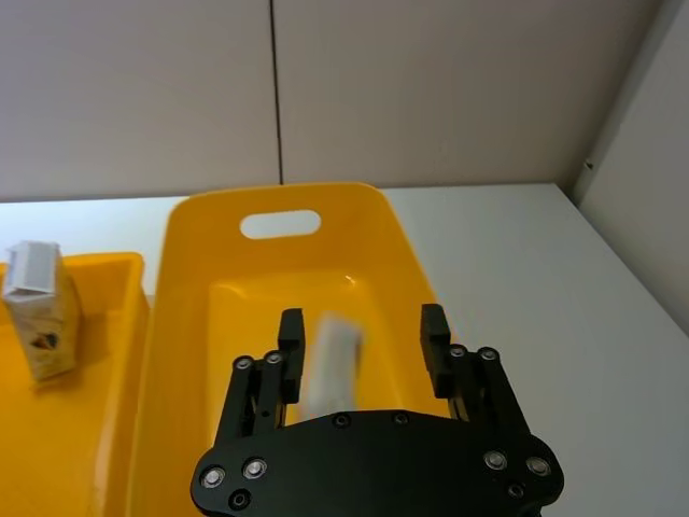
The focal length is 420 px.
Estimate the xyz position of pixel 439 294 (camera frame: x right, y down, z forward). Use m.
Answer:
(0.103, 0.040, 0.466)

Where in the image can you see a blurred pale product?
(322, 361)

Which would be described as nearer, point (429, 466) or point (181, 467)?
point (429, 466)

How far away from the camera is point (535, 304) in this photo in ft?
1.523

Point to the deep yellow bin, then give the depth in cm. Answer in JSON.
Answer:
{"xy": [206, 217], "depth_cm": 40.7}

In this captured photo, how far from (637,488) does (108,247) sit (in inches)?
22.66

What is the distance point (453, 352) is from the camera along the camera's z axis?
156mm

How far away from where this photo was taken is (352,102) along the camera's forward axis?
0.531 meters

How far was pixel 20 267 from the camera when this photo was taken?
0.320 m

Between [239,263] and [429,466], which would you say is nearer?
[429,466]

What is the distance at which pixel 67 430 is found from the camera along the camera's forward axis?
340 mm

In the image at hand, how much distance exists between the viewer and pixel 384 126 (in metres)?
0.560

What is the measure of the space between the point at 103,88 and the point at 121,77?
0.026 meters

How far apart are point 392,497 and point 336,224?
366 mm

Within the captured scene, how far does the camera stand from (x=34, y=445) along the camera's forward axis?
1.082ft

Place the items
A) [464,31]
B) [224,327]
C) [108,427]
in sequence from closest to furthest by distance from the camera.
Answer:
[108,427] → [224,327] → [464,31]

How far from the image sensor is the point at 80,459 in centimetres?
32.5

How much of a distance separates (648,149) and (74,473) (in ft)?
2.225

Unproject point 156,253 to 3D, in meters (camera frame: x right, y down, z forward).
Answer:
(-0.226, -0.005, 0.501)
